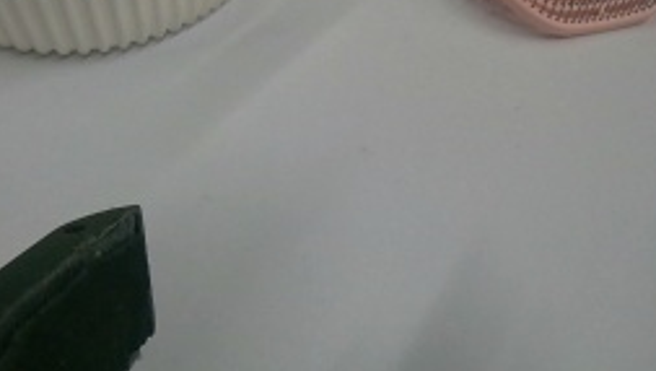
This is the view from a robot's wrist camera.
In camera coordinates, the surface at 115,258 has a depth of 8 centimeters.
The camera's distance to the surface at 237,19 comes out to 26 centimeters.
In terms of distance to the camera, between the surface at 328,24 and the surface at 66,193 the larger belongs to the surface at 328,24.
